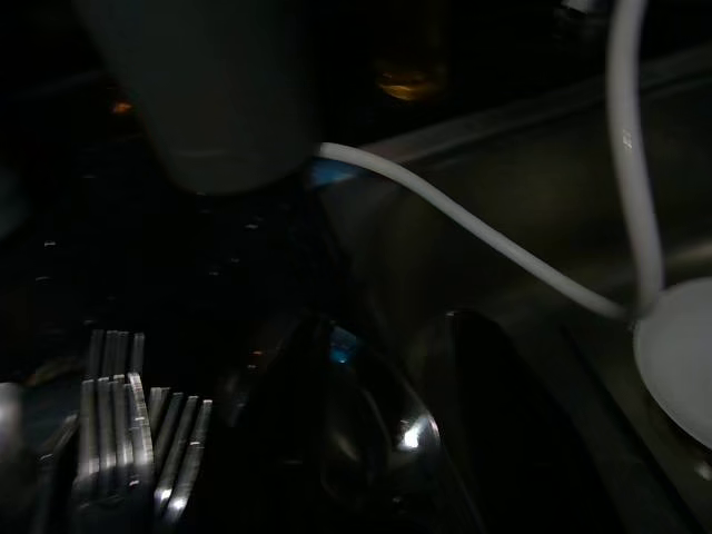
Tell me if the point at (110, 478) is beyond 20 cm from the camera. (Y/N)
N
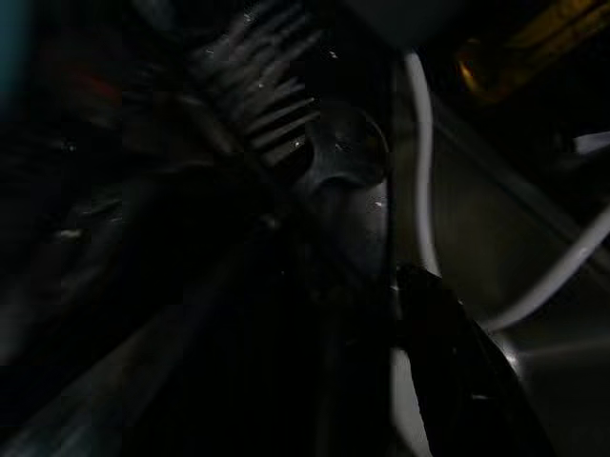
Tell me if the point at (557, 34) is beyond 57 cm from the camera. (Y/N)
N
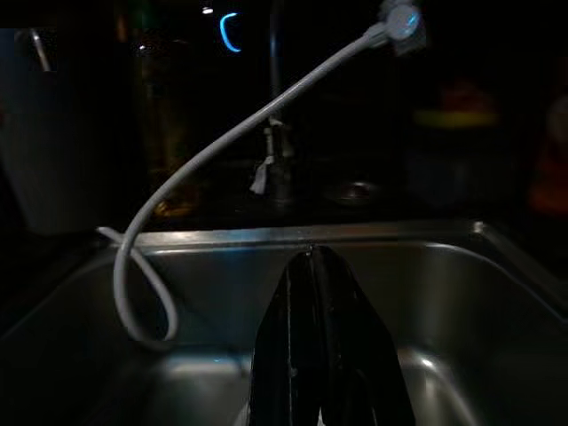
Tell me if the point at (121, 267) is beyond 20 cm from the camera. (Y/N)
Y
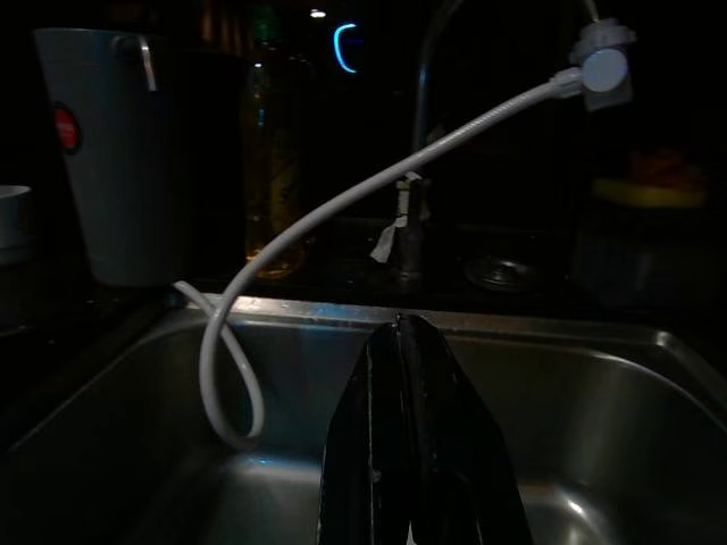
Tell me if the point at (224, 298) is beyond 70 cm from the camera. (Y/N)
N
